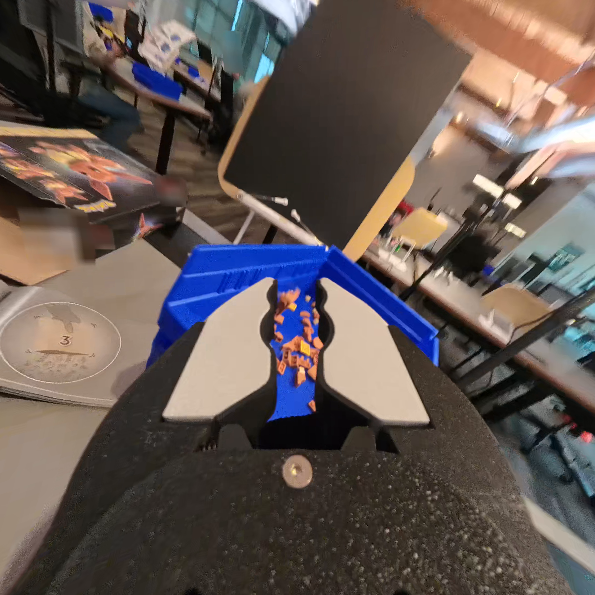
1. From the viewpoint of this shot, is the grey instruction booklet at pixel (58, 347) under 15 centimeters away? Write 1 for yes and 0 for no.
0
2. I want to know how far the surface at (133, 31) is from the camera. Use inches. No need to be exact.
102 inches.
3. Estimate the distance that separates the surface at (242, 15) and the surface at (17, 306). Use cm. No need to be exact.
710 centimeters.
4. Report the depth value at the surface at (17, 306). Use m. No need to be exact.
0.28 meters.
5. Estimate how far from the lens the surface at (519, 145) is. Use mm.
4726 millimeters.
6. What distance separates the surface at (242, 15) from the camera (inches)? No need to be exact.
189 inches.
